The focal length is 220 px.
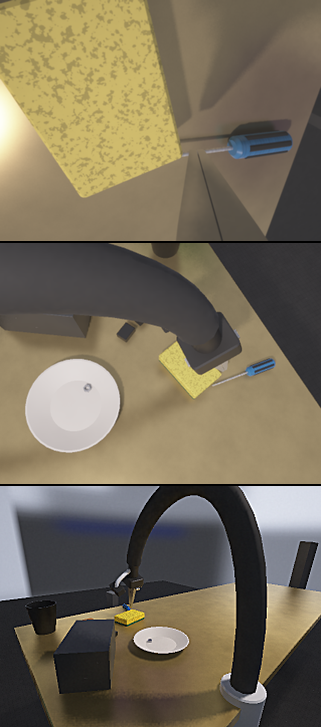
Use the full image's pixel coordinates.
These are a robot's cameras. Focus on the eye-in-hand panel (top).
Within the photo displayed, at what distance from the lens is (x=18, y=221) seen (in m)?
0.159

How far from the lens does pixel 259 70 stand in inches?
6.43

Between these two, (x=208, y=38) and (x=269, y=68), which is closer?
(x=208, y=38)

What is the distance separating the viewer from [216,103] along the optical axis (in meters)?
0.165

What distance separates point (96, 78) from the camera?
10.0 centimetres

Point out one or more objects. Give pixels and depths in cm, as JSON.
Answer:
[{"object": "screwdriver", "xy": [255, 145], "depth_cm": 17.5}, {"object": "sponge", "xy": [90, 86], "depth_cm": 10.1}]

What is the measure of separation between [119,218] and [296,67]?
0.634 feet

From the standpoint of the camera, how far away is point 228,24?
0.139 m

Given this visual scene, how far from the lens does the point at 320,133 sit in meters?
1.870

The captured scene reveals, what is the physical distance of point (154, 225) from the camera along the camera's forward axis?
212 mm

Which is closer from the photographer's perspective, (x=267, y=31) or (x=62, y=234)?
(x=267, y=31)

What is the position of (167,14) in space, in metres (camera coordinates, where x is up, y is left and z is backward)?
(0.060, -0.004, -0.124)

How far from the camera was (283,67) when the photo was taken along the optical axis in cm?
16.9

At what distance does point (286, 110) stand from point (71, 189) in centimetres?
18.9

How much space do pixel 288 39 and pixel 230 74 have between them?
50mm

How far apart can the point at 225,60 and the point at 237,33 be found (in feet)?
0.060

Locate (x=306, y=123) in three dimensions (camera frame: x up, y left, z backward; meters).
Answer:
(-0.003, -0.140, -0.211)
